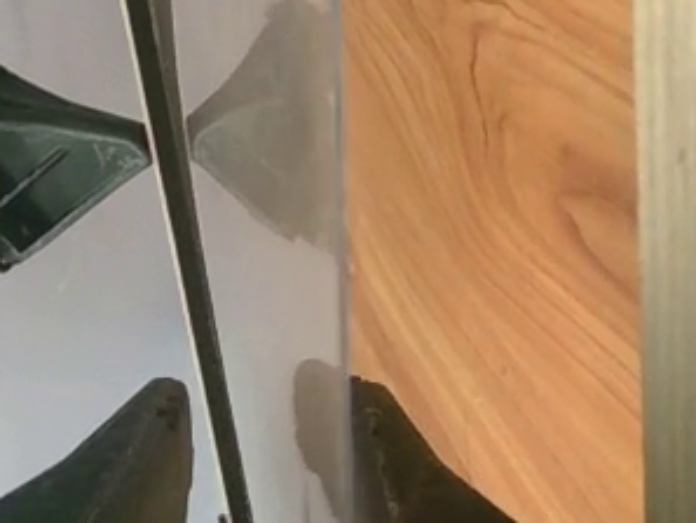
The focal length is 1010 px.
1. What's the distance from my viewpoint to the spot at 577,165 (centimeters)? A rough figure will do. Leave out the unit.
16
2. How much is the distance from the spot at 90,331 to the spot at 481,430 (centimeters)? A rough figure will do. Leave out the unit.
65
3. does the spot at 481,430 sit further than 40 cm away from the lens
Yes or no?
no
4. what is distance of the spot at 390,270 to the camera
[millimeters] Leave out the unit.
280
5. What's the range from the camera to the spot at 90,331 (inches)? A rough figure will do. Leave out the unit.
33
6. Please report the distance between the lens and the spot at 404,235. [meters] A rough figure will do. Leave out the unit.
0.26
